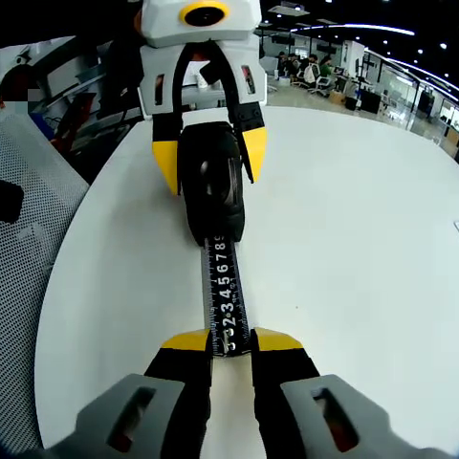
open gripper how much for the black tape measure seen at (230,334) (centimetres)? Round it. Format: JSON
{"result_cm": 2}

